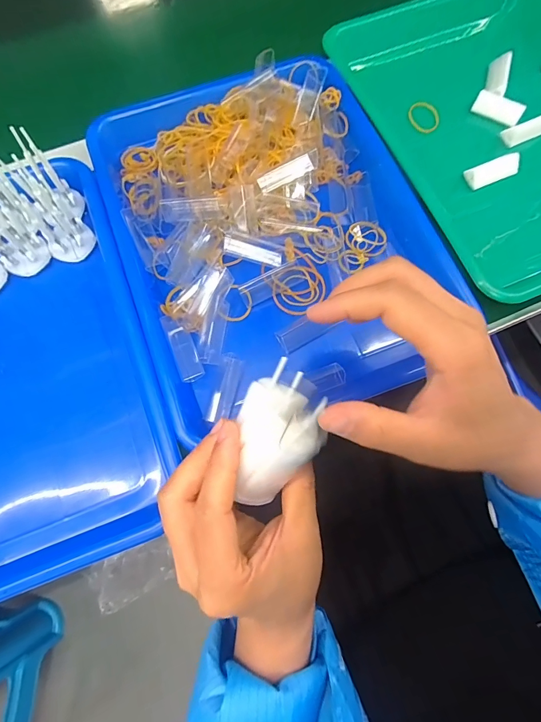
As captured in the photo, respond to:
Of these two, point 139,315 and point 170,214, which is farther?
point 170,214

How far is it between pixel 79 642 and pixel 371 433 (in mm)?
1144

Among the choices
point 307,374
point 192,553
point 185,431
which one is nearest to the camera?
point 192,553

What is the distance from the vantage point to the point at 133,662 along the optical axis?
976 mm

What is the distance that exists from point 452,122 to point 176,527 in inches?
17.04

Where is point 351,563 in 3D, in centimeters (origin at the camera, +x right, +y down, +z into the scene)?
(6.9, 17.2, 30.8)

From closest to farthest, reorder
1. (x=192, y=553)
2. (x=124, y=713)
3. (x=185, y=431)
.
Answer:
(x=192, y=553) < (x=185, y=431) < (x=124, y=713)

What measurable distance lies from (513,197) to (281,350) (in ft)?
0.88

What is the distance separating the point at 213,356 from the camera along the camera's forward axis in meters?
0.29

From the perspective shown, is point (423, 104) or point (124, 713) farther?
point (124, 713)

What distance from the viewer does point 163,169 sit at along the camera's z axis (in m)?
0.34

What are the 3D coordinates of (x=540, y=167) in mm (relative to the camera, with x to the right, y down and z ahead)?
(257, -184, 346)

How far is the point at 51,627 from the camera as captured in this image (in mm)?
884

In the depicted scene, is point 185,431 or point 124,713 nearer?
point 185,431

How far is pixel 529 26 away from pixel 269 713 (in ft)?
2.14

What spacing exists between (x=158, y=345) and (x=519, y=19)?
1.712ft

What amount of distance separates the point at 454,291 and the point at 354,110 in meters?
0.20

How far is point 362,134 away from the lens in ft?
1.10

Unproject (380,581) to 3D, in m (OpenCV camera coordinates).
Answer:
(0.091, 0.181, 0.299)

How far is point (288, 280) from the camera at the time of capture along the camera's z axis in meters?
0.31

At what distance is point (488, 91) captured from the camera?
359 millimetres

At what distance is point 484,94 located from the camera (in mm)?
360

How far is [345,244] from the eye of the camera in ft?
1.06
